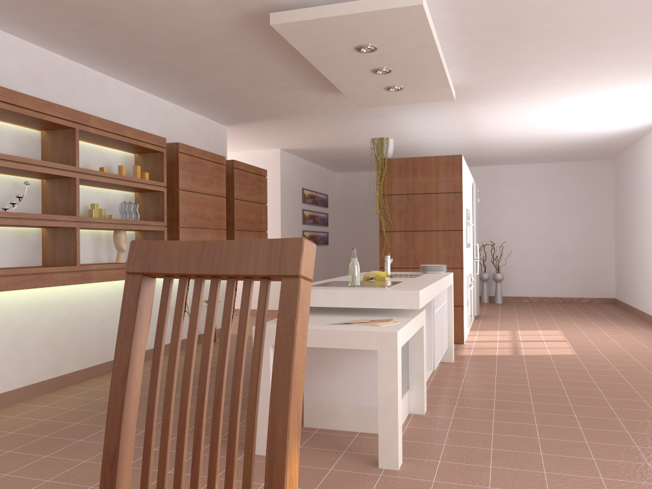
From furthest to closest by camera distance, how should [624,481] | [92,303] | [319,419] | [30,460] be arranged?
[92,303] → [319,419] → [30,460] → [624,481]

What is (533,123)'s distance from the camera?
677 cm

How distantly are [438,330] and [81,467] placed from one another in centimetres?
259

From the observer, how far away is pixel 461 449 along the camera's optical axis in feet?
9.47

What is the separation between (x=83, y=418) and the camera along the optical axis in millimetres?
3484

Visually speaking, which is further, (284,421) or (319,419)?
(319,419)

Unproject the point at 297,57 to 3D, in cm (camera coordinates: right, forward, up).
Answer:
(-22, 434, 144)

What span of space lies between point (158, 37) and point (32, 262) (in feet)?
5.83

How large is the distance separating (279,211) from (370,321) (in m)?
5.63

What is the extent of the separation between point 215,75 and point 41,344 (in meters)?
2.52

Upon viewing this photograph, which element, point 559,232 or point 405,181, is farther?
point 559,232

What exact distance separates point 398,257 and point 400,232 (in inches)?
10.7

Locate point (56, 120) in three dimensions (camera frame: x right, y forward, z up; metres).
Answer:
(-1.77, 3.71, 0.82)

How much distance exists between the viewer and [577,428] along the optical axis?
10.5ft

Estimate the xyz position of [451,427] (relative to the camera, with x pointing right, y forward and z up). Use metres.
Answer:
(0.72, 3.24, -1.05)

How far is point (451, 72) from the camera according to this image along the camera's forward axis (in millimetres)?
4759

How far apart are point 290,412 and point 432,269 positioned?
4287mm

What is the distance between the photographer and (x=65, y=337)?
14.0 ft

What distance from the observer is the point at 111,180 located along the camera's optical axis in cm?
422

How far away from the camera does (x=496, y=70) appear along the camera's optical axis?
4698 millimetres

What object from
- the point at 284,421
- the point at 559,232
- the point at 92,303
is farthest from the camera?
the point at 559,232

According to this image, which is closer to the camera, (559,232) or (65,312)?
(65,312)

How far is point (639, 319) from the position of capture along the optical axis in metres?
7.77
